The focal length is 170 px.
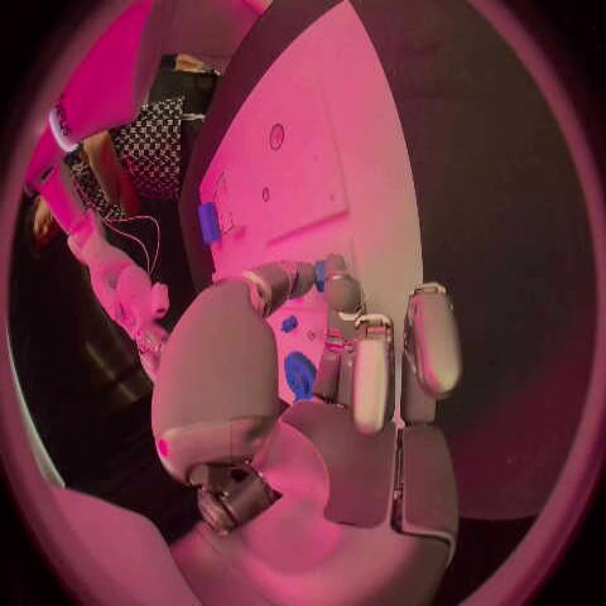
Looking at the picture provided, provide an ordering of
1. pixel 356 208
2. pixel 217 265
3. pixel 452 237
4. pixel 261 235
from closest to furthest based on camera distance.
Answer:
1. pixel 452 237
2. pixel 356 208
3. pixel 261 235
4. pixel 217 265

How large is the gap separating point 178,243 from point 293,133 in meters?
0.59

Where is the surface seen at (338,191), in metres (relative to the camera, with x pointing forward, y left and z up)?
(0.124, -0.027, 0.071)

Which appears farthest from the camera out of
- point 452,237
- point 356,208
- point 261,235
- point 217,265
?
point 217,265

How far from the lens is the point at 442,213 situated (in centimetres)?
8.9

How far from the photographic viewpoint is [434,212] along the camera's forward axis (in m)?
0.09

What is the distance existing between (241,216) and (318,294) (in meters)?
0.14

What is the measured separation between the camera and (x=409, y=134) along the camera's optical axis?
8.4 cm

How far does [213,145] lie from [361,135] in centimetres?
28.3

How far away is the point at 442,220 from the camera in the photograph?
9.0 cm

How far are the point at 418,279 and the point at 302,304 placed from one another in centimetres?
11.2

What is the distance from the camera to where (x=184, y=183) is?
387mm

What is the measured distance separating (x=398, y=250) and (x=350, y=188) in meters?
0.05

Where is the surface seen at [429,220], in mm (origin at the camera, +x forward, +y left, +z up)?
(96, -86, 46)

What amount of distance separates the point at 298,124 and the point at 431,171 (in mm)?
116

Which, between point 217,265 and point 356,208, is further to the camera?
point 217,265

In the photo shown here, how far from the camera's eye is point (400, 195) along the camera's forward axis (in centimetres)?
10.2

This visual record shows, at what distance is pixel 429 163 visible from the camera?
8.3 cm

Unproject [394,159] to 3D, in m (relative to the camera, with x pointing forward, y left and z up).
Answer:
(0.096, -0.063, 0.081)

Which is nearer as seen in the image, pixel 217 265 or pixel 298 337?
pixel 298 337

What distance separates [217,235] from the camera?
0.27 metres

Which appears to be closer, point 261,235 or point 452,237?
point 452,237

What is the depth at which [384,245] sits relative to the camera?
12.0cm
